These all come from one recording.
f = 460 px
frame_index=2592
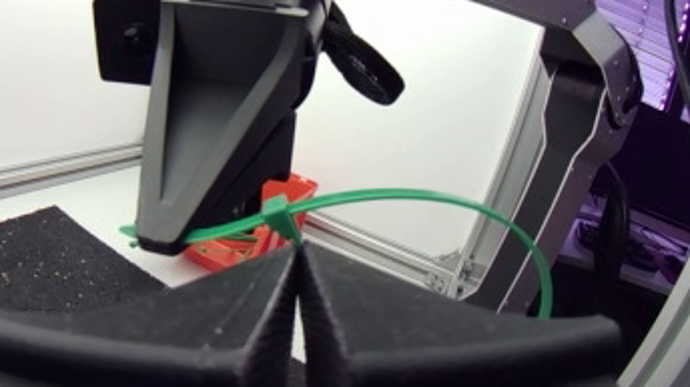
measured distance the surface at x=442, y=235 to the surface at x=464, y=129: 20.1 centimeters.
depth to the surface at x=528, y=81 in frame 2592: 69.7 centimeters.
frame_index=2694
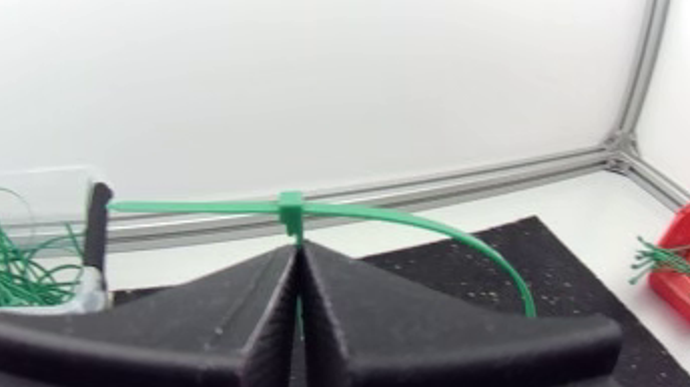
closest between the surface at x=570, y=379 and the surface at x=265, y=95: The surface at x=570, y=379.
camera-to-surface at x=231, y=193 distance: 60.2 centimeters.
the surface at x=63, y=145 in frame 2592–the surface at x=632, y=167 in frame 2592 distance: 185.1 centimeters.
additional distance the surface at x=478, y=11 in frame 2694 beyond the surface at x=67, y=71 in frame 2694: 16.0 centimeters.
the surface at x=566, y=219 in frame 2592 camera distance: 36.5 centimeters.
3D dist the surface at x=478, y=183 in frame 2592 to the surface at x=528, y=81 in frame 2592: 20.7 centimeters.
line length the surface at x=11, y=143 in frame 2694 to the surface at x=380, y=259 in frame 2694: 48.1 centimeters.
